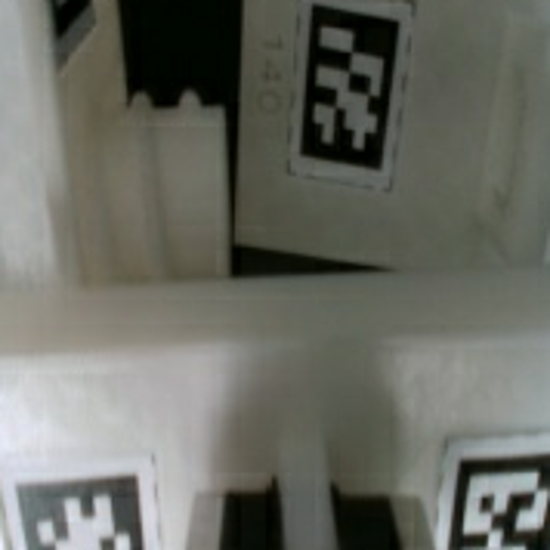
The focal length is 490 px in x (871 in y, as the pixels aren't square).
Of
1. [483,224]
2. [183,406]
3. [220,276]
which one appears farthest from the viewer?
[483,224]

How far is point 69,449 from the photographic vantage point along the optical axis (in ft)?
0.24

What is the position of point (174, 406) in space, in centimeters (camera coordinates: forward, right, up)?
(7.3, -1.5, -1.1)

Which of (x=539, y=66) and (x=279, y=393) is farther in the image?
(x=539, y=66)

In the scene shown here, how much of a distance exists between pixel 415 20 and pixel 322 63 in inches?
0.84

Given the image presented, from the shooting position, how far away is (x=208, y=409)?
7.3cm

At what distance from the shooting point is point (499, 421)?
76mm

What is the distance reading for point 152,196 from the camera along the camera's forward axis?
89 mm

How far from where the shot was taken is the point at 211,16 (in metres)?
0.12

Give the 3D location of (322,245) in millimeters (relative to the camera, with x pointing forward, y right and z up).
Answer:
(122, 12, 4)

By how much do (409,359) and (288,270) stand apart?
0.06 m

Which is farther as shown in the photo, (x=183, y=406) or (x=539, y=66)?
(x=539, y=66)

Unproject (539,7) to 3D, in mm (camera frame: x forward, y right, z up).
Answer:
(111, 59, 34)

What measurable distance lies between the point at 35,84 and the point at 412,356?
63 mm

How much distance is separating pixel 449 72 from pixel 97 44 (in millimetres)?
77

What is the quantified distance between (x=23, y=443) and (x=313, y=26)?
0.07m

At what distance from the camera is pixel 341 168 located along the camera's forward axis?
0.12 m

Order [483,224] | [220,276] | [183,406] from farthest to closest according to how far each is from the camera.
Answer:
[483,224] > [220,276] > [183,406]

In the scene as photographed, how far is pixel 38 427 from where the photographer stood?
0.238 ft

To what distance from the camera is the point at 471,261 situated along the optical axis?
12.5 cm

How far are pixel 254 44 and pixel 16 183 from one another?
2.61 inches

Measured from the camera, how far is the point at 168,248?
0.09m

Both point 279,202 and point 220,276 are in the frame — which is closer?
point 220,276
